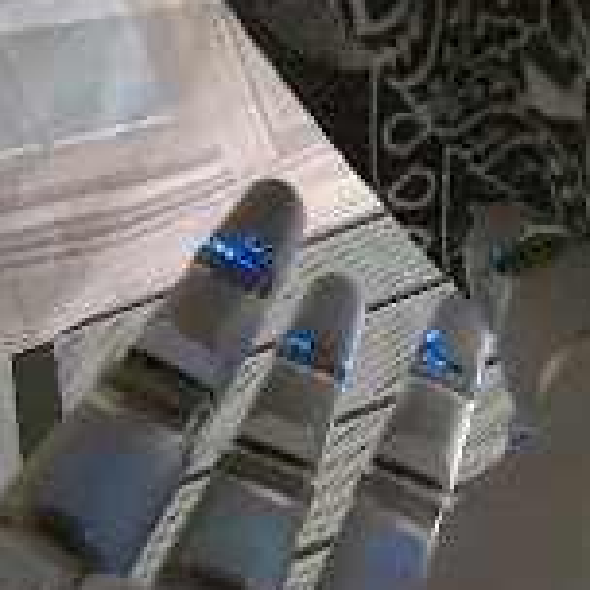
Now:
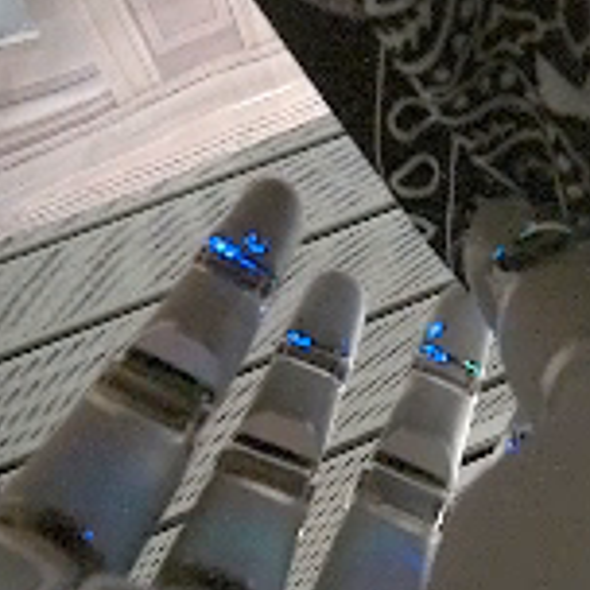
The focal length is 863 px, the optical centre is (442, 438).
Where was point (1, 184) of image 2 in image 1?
[124, 253]
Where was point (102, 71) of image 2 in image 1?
[224, 150]
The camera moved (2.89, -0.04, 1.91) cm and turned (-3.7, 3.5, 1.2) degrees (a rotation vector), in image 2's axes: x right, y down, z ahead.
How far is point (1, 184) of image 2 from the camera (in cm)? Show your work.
Same point in image 1: (124, 253)
Lens distortion: small, but non-square pixels can throw off triangulation
Depth ≈ 61.1 cm
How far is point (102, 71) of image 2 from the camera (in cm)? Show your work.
Same point in image 1: (224, 150)
Lens distortion: small, but non-square pixels can throw off triangulation
Depth ≈ 56.6 cm
